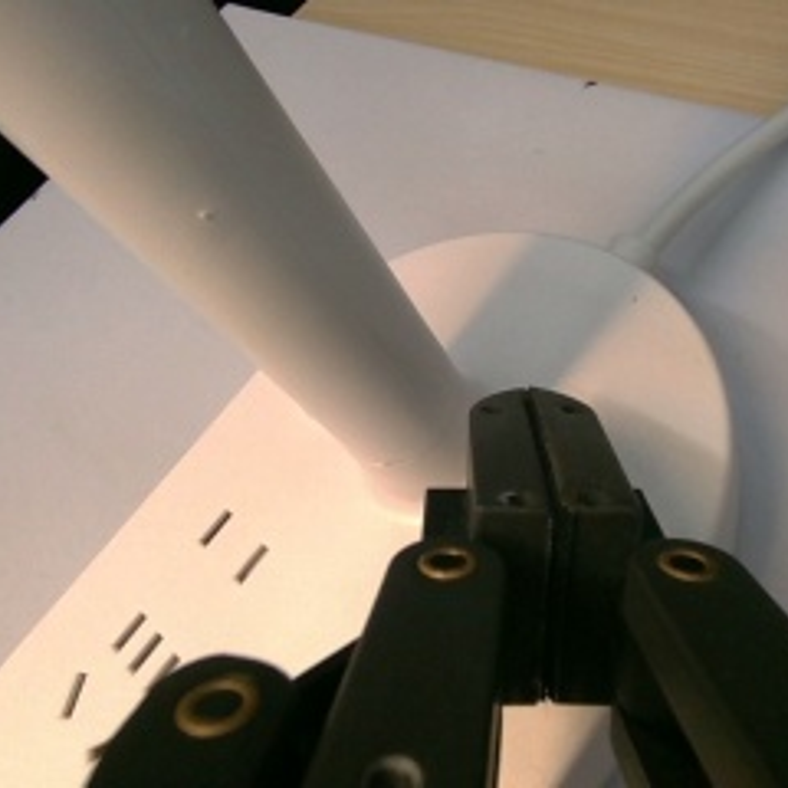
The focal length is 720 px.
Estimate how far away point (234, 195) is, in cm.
7.0
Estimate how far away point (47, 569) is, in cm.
19.2
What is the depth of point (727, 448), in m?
0.11
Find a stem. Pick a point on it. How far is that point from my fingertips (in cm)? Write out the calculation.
Where the fingertips would meet: pixel (508, 435), depth: about 11.2 cm
Stem: pixel (185, 215), depth: about 6.9 cm
Forward = object depth - fingertip depth = 6.9 - 11.2 = -4.3 cm
Right of the fingertips: about -3.5 cm
Down from the fingertips: about -2.4 cm
Straight-line distance = sqrt(forward^2 + right^2 + down^2) = sqrt((-4.3)^2 + (-3.5)^2 + (-2.4)^2) = 6.0 cm
